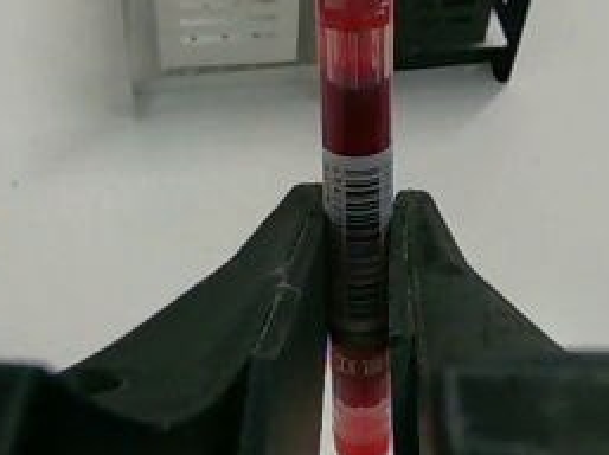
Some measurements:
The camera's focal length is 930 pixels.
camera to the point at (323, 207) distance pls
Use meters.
0.134 m

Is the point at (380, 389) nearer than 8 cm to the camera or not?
no

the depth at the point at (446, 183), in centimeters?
49.5 cm

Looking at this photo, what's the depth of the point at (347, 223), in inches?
5.0 in

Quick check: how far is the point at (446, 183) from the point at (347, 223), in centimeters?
37.5 cm

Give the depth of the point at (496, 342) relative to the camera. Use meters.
0.086 m

